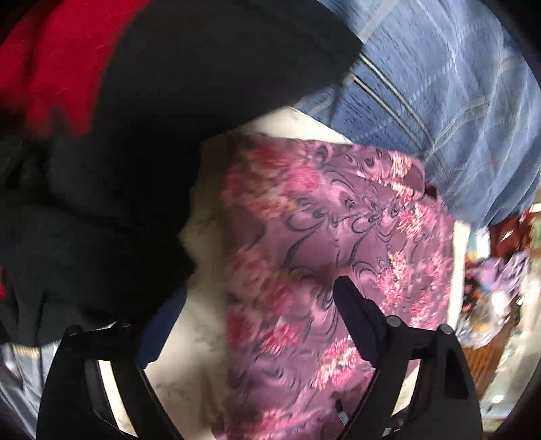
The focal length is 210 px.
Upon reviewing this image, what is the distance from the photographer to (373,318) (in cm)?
7.0

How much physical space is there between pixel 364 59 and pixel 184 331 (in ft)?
0.69

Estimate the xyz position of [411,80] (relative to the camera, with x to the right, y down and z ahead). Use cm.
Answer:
(11.4, -11.3, 10.1)

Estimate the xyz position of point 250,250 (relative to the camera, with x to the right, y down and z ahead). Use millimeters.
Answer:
(-7, 13, 104)

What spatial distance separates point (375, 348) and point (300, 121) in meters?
0.14

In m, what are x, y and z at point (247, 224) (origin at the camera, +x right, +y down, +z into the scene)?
(-0.009, 0.000, 0.105)

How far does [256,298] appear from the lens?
104 mm

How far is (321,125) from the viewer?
0.449ft

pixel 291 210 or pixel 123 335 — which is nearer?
pixel 123 335

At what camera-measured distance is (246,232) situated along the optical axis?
0.343 ft

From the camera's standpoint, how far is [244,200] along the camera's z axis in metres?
0.10

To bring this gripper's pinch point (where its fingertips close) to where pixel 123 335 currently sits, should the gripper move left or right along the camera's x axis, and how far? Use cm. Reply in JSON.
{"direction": "left", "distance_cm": 5.3}

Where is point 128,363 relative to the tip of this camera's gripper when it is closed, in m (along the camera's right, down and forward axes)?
(-0.045, 0.011, -0.085)

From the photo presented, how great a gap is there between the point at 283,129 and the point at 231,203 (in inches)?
2.37

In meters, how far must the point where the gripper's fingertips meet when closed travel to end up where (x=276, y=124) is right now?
0.10

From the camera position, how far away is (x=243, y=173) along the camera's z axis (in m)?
0.11

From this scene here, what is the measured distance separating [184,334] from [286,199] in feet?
0.33

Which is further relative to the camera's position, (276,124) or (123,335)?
(276,124)

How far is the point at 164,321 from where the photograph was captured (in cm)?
7.9

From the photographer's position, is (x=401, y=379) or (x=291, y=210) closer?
(x=401, y=379)

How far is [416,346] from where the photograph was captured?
0.05 meters

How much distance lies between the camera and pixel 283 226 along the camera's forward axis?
106mm

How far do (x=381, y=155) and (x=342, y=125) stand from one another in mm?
39

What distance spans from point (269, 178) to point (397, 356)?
9.9cm
